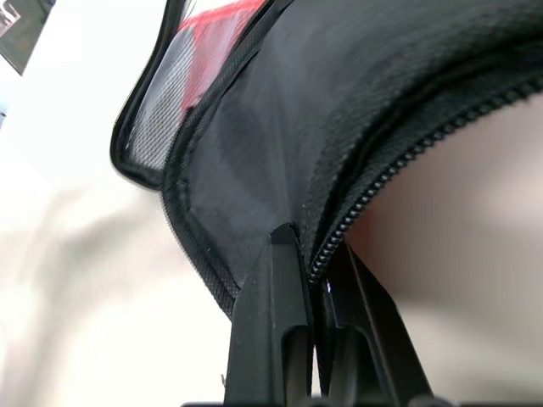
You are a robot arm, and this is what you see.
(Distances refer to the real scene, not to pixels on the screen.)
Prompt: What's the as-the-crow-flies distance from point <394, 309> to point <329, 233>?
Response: 1.9 cm

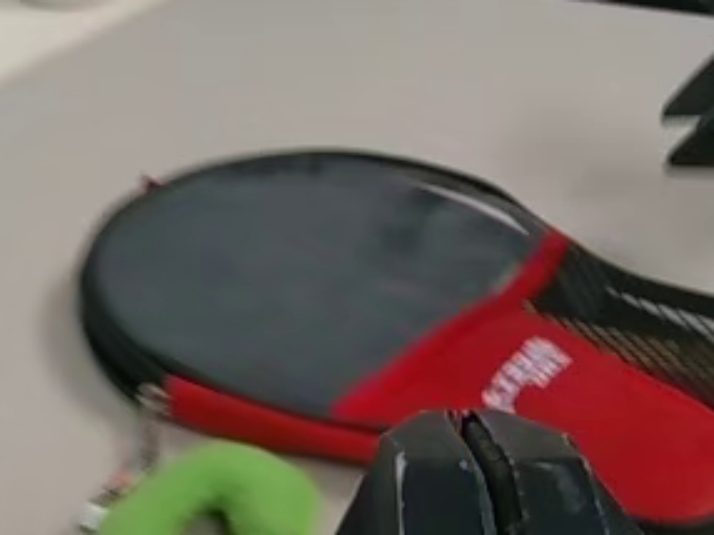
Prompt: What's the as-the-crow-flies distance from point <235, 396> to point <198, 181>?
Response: 15.9 cm

